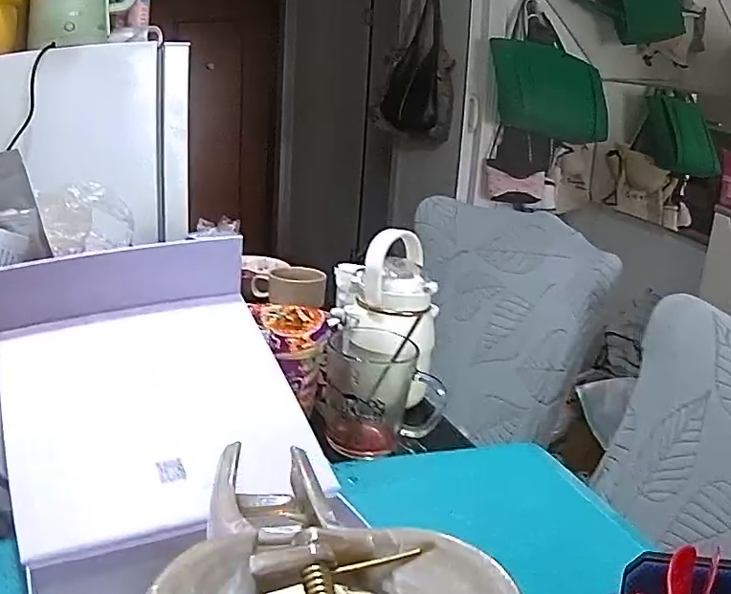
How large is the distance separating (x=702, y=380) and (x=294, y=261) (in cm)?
346.5

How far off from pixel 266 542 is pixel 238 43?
4056 millimetres

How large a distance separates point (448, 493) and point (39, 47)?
958 millimetres

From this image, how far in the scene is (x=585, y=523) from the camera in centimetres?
46.4

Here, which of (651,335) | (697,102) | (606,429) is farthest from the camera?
(697,102)

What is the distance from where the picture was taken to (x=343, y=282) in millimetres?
723

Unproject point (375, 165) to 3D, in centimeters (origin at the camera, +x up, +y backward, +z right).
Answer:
(70.5, -307.7, 6.5)

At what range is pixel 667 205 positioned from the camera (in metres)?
2.34

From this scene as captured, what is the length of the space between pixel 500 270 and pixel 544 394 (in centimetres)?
23.0

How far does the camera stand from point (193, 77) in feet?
11.86

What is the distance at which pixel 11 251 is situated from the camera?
0.49m

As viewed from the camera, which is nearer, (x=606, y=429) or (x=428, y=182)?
(x=606, y=429)

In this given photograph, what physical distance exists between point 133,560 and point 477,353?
671 millimetres

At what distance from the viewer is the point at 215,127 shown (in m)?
3.76

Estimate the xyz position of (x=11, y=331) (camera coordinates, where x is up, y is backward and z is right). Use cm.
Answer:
(-1.5, -42.6, -29.1)

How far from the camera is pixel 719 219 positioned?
155.0 cm

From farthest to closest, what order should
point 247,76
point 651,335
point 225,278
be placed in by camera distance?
1. point 247,76
2. point 651,335
3. point 225,278

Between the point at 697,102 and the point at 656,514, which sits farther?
the point at 697,102

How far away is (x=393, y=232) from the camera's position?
62.2cm

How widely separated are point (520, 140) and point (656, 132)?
28.45 inches

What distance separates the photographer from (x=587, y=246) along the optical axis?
828 millimetres

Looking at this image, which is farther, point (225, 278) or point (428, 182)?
point (428, 182)

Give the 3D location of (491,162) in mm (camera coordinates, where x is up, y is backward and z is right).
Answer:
(486, -2008, 442)
